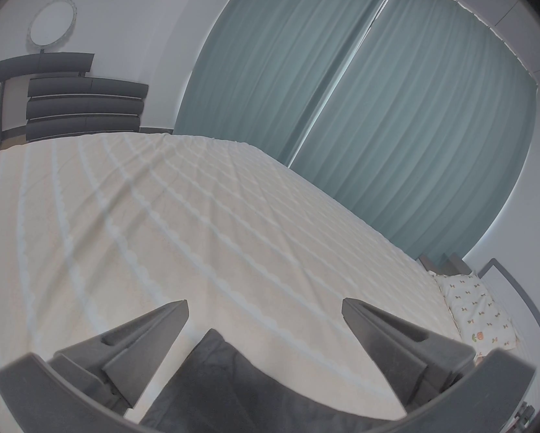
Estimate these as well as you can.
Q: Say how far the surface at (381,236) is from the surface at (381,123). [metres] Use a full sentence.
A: The surface at (381,123) lies at a distance from the surface at (381,236) of about 0.827 metres.
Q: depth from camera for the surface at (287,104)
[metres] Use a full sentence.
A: The camera sees the surface at (287,104) at a depth of 1.255 metres.
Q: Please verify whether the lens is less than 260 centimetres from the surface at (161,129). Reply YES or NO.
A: YES.
